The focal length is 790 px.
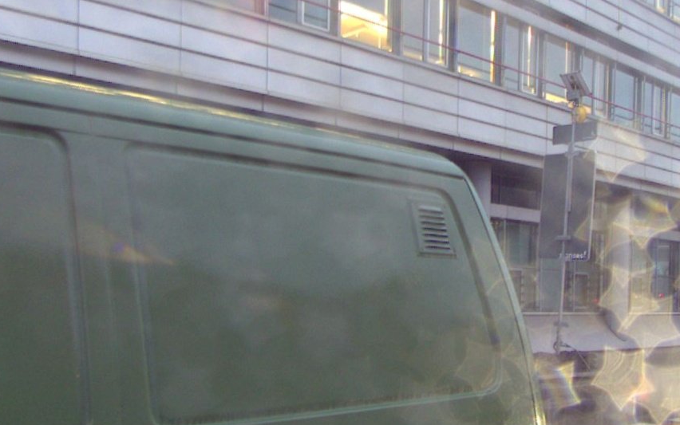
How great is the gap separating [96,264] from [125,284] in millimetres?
55

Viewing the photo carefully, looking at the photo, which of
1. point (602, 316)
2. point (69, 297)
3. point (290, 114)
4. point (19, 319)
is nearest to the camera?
point (69, 297)

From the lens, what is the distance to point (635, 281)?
23.8m

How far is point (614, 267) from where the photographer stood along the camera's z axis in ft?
68.5

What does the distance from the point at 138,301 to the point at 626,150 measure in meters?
20.2

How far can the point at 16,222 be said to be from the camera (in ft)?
4.50

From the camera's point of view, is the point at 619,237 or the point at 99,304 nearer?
the point at 99,304

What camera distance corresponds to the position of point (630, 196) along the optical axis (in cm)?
2098

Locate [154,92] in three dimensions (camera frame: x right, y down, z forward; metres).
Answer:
(-0.37, -0.23, 1.66)

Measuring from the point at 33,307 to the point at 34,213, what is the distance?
0.18 metres

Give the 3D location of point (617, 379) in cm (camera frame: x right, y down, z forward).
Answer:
(534, 310, 1470)

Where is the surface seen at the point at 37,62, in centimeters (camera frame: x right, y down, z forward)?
(-54, -25, 150)

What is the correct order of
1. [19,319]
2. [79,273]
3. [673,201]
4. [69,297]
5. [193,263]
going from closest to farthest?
[69,297], [19,319], [79,273], [193,263], [673,201]

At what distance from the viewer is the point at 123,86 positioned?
5.31 ft

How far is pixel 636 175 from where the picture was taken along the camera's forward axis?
2044 centimetres

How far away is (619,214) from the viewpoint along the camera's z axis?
68.6 ft

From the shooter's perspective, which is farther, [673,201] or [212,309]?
[673,201]

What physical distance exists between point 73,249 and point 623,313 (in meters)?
21.1

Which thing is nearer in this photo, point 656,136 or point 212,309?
point 212,309

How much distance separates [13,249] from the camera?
4.10 feet

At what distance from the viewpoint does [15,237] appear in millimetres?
1250

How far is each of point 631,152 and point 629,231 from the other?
2.09 m

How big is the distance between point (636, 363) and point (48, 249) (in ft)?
60.0
